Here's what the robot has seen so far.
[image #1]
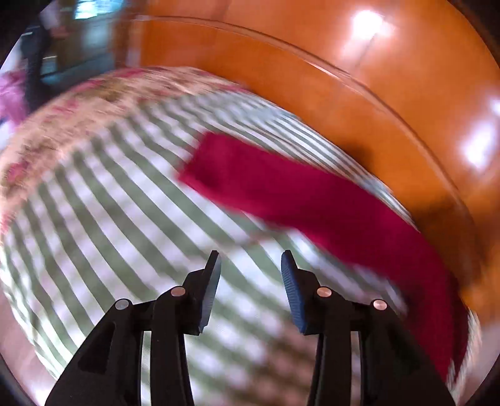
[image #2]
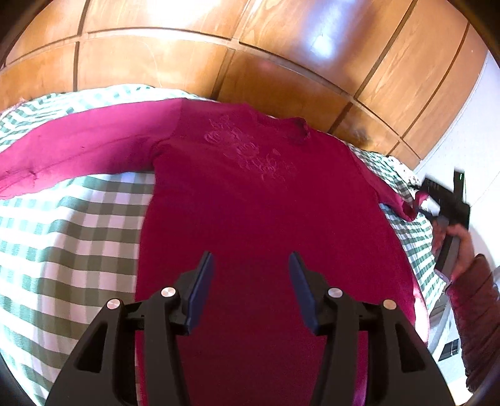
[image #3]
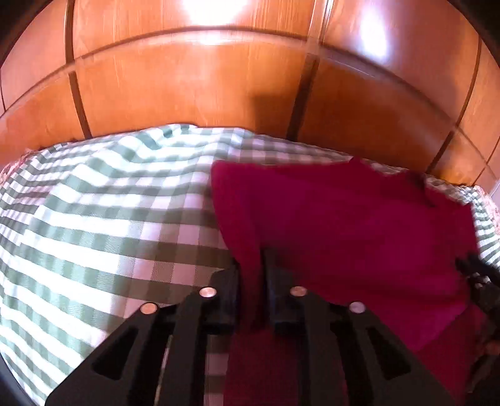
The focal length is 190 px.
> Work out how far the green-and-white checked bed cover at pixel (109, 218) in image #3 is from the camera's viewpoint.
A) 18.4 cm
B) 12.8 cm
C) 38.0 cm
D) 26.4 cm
B
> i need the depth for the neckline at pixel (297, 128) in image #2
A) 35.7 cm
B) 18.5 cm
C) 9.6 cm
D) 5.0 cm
A
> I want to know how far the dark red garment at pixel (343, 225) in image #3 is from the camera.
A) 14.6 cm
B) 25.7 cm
A
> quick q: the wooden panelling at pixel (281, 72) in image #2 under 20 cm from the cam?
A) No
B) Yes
A
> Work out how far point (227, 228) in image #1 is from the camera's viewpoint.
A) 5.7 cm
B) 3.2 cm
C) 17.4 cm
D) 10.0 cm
C
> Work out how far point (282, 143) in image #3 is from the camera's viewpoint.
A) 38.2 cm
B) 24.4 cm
B
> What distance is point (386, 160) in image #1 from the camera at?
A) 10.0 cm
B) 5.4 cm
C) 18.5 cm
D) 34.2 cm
D
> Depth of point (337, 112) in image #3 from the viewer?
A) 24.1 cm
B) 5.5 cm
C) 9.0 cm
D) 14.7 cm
A
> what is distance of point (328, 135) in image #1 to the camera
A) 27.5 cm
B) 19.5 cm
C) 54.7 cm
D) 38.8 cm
D
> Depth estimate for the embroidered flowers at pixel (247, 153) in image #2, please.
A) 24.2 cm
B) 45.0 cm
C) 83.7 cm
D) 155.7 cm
A
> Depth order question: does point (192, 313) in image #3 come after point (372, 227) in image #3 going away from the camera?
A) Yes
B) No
B
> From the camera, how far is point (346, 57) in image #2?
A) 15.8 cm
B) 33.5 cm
B
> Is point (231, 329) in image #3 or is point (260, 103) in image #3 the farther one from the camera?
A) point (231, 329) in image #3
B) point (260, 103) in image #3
B
